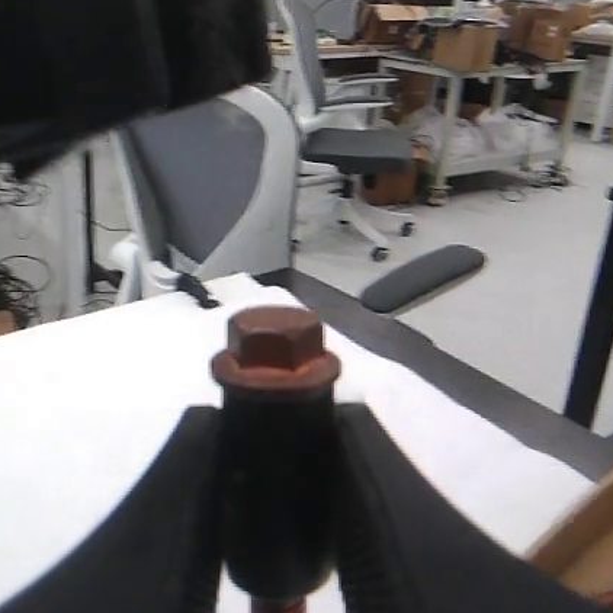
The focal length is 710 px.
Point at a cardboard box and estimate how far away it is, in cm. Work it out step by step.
Pixel: (385, 22)
Endpoints: (362, 24), (414, 24)
Size in pixels = 414 − 362 = 52 px
Actual size ≈ 27.1 cm
Depth = focal length × actual size / size in pixels = 710 × 27.1 / 52 = 370.0 cm
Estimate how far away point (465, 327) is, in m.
2.390
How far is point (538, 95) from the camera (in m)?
4.415
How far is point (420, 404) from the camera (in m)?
0.637
